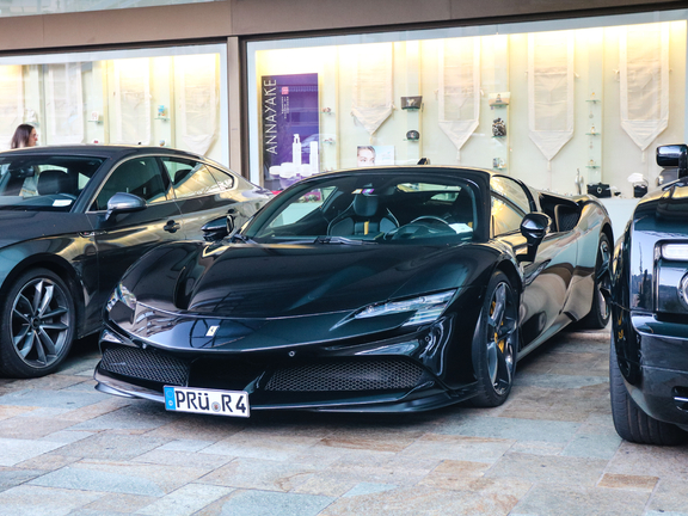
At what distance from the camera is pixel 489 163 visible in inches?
447

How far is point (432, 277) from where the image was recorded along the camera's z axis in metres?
4.12

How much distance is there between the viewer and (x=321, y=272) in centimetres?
426

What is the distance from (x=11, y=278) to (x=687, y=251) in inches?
147

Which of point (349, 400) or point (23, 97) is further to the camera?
point (23, 97)

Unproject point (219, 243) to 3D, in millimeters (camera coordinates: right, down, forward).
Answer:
(-710, -85, 5068)

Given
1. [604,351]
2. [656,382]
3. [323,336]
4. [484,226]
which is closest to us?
[656,382]

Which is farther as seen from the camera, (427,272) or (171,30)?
(171,30)

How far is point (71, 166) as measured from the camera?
626 cm

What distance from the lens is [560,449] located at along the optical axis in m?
3.80

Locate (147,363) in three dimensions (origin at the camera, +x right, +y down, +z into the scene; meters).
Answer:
(-0.92, 0.49, 4.17)

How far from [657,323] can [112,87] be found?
427 inches

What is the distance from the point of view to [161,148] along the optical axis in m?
6.91

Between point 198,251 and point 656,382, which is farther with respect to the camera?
point 198,251

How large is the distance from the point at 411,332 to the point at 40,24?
413 inches

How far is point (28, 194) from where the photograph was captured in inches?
241

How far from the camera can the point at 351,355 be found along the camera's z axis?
3.84m

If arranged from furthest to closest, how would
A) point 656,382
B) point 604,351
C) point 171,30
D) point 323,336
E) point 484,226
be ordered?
point 171,30 → point 604,351 → point 484,226 → point 323,336 → point 656,382

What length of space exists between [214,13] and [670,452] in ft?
31.5

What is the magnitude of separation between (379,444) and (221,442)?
0.71 metres

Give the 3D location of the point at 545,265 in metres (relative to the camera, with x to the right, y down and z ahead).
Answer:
(1.19, 0.05, 5.31)

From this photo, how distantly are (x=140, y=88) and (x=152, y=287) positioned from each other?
348 inches

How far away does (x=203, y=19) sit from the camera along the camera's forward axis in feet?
39.0
